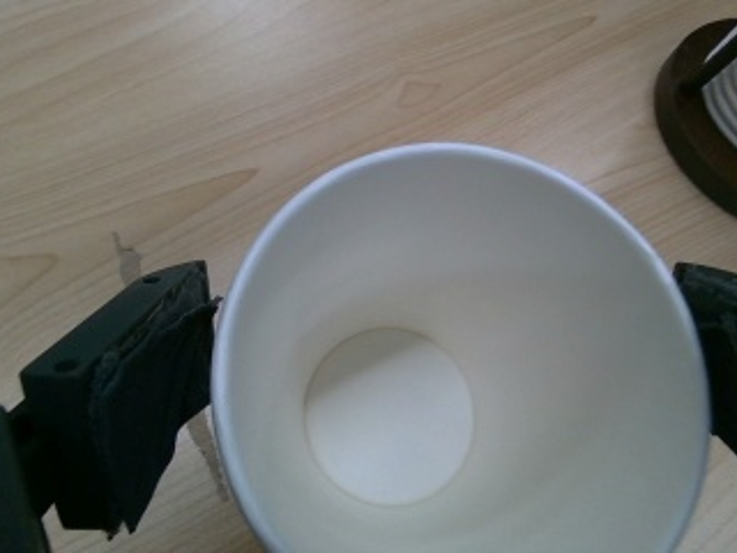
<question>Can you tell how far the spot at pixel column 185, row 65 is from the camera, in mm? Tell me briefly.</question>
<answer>198mm from the camera.</answer>
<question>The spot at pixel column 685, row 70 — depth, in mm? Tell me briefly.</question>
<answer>Close to 207mm.</answer>
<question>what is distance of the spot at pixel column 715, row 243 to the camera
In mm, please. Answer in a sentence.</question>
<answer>That's 193mm.</answer>
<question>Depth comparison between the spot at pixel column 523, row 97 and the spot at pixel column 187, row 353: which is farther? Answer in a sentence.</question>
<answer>That's the spot at pixel column 523, row 97.</answer>
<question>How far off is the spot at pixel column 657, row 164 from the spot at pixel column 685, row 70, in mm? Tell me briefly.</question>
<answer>About 44mm, straight-line.</answer>
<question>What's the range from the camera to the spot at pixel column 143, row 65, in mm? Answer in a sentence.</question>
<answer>It's 196mm away.</answer>
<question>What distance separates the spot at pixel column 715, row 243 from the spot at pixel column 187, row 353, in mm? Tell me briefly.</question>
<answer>About 203mm.</answer>
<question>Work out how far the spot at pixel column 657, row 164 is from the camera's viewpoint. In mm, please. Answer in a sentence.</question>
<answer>I'd estimate 204mm.</answer>
